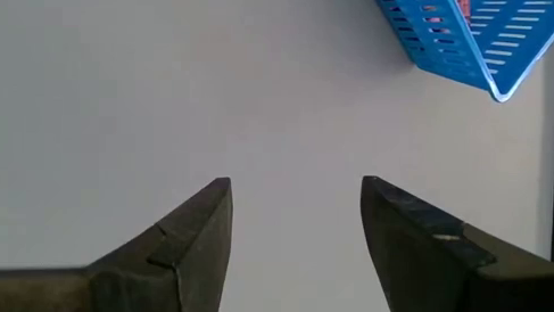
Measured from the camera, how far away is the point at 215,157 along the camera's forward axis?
0.186 meters

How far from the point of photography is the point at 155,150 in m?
0.172

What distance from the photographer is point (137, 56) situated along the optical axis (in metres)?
0.159

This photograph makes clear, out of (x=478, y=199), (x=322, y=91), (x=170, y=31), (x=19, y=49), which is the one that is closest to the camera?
(x=19, y=49)

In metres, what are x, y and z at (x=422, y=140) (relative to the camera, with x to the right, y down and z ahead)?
(0.098, -0.011, 0.253)

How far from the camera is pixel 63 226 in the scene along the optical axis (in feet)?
0.526

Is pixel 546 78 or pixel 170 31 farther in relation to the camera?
pixel 546 78

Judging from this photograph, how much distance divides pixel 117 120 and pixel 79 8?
49mm

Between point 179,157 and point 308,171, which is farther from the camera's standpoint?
point 308,171

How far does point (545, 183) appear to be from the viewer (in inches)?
13.22

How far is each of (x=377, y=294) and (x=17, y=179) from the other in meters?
0.227

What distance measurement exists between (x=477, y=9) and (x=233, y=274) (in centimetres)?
22.7

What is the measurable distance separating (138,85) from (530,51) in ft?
0.669

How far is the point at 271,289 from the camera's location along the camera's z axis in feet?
0.721

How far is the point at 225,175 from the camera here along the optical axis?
191mm

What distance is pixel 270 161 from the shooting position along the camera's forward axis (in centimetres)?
20.1

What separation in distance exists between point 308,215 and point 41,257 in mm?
137

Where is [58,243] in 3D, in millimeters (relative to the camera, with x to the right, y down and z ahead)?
(-97, 39, 161)

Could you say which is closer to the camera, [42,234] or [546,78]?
[42,234]

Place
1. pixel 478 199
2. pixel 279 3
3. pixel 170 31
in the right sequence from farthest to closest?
pixel 478 199 > pixel 279 3 > pixel 170 31

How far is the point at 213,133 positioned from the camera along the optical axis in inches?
7.21

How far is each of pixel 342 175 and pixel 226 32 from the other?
10.9cm

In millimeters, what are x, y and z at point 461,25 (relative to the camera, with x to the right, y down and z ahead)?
(83, -59, 166)
